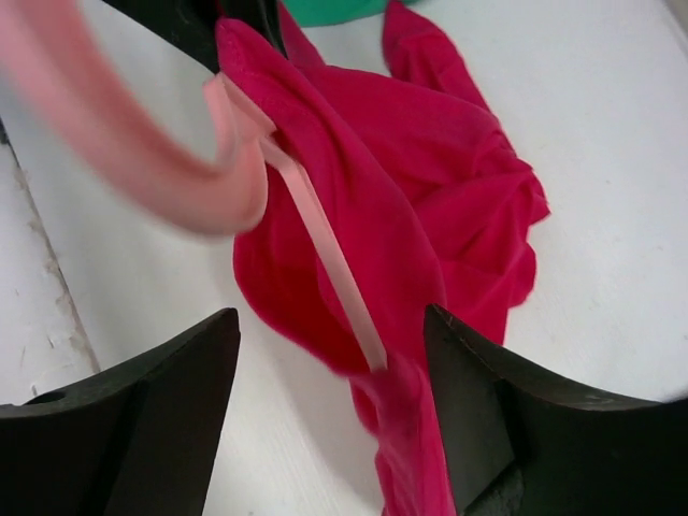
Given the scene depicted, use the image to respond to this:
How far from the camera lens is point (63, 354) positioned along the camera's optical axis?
0.379 metres

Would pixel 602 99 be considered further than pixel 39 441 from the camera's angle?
Yes

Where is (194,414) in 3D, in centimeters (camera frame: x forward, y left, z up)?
(10.5, 3.8, -3.8)

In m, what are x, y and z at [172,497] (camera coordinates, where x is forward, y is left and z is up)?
(0.092, 0.038, -0.052)

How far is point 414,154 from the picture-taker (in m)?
0.371

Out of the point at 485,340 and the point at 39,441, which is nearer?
the point at 39,441

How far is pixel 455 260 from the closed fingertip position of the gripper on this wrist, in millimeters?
238

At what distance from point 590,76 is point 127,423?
54.4 cm

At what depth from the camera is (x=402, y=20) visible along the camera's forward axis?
437 millimetres

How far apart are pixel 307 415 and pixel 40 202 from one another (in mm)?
323

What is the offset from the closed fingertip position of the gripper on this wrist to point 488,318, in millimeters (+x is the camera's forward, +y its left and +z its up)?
(222, -130, -31)

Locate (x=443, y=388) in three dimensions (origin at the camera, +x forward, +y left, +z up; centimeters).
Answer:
(12.0, -2.8, -3.6)

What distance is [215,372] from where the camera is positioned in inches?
4.79

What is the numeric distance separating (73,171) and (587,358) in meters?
0.532

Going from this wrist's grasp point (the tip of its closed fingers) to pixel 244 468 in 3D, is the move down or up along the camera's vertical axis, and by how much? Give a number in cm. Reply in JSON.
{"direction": "down", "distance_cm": 16.6}

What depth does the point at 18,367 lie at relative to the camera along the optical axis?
375 millimetres

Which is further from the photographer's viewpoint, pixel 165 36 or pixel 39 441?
pixel 165 36

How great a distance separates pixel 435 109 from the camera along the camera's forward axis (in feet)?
1.230

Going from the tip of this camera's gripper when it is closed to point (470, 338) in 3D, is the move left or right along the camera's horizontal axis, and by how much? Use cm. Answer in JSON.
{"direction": "right", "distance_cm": 3.7}

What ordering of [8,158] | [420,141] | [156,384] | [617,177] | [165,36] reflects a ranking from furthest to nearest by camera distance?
[617,177]
[8,158]
[420,141]
[165,36]
[156,384]

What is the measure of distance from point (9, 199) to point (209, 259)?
7.77 inches

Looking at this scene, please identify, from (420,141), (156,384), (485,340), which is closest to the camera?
(156,384)

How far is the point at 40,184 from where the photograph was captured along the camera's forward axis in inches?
15.84

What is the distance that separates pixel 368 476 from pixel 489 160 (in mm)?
304

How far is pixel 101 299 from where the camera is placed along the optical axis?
1.280ft

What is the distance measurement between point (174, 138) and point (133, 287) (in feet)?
0.496

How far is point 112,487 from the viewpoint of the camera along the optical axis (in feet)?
0.229
